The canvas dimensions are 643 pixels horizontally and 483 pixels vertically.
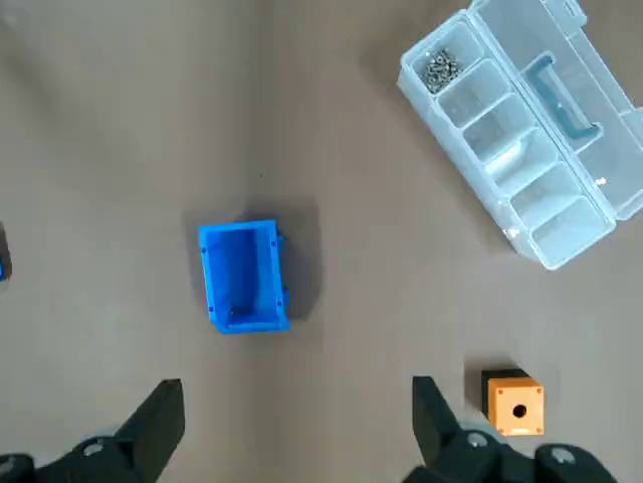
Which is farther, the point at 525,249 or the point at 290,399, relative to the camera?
the point at 290,399

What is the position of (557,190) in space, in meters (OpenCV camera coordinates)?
(0.333, -0.075, 0.549)

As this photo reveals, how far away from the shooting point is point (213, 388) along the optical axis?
0.670 metres

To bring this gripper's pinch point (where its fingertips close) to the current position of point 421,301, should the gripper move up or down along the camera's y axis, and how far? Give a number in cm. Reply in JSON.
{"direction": "down", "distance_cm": 4.1}

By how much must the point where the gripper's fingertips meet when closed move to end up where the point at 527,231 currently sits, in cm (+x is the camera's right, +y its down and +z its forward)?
(28.6, -7.0, 36.8)

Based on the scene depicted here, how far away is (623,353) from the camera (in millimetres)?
634

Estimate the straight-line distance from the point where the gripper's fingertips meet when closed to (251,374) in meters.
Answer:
0.548

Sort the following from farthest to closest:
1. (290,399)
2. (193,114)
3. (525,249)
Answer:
(290,399) > (193,114) > (525,249)

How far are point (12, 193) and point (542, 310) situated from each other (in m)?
0.902

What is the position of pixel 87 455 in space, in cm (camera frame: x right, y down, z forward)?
(-5.7, 5.1, 9.3)

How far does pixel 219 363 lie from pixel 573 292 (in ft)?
1.964

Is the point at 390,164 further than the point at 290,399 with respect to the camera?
No

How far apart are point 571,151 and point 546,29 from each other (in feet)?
0.555

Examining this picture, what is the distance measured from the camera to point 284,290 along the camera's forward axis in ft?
2.064

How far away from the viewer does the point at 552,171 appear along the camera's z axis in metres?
0.537

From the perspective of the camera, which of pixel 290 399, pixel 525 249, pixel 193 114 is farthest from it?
pixel 290 399

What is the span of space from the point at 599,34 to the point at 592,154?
19.5cm

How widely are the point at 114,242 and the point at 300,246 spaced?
316 mm

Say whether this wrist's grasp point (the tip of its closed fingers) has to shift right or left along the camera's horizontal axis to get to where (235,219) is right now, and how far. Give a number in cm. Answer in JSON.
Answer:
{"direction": "left", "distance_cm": 13.4}

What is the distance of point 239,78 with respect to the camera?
2.017ft

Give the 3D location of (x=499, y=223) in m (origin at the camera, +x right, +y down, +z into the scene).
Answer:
(0.278, -0.030, 0.608)

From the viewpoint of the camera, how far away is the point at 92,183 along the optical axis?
64.2 cm

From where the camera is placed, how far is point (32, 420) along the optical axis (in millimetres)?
690

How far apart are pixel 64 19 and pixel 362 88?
48.7 centimetres

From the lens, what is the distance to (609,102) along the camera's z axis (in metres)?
0.512

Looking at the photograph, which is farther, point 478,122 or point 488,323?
point 488,323

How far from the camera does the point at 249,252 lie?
2.098 feet
